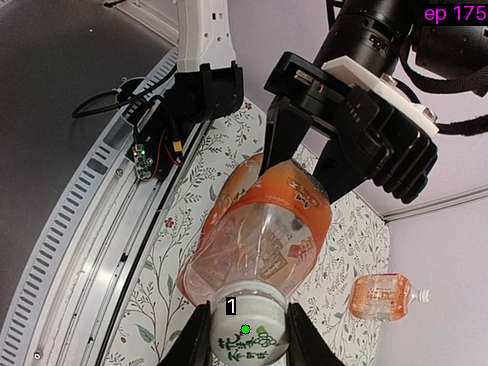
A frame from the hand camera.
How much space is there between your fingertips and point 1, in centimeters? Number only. 1.8
